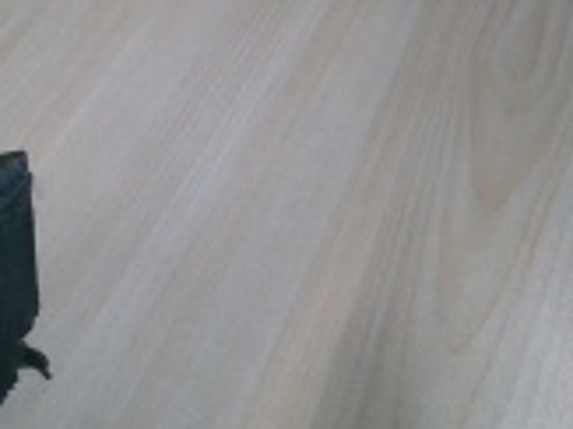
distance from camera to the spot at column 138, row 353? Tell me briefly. Around 6.9 in.
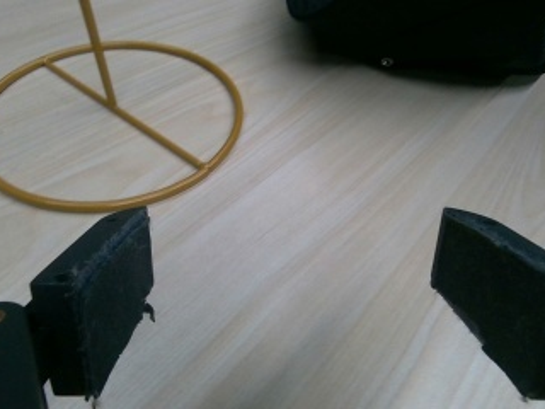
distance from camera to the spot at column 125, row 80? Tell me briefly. Around 9.8 in.
